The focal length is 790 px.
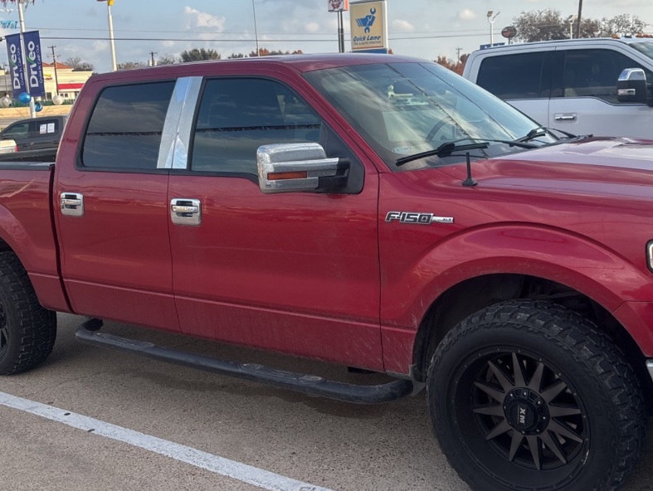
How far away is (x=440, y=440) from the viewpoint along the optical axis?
3353 millimetres

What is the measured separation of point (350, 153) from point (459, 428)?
1.28 m

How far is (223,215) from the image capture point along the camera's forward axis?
3.92 meters

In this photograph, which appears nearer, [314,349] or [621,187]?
[621,187]

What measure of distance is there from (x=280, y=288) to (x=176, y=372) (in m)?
1.78

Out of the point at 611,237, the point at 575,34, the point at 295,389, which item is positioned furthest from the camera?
the point at 575,34

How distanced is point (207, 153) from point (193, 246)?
1.59 ft

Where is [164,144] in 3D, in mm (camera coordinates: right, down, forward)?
(-878, -549, 4294)

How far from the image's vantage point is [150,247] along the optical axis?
4315 millimetres

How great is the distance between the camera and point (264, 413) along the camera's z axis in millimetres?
4493

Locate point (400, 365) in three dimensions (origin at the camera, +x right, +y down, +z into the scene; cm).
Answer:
(33, 53, 352)

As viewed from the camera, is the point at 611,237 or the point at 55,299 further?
the point at 55,299

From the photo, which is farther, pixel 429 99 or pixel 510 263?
pixel 429 99

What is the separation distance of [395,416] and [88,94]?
2.64 meters

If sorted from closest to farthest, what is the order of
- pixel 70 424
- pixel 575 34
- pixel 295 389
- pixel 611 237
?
1. pixel 611 237
2. pixel 295 389
3. pixel 70 424
4. pixel 575 34

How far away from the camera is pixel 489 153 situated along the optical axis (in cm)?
370

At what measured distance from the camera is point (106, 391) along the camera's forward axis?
4989mm

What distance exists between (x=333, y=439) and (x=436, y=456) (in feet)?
1.84

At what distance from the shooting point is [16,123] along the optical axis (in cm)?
2429

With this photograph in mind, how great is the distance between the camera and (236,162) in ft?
13.0

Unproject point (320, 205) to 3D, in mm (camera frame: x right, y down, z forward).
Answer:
(-26, -183, 3570)

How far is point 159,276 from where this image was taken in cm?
432

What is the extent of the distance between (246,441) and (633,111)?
5.68 metres
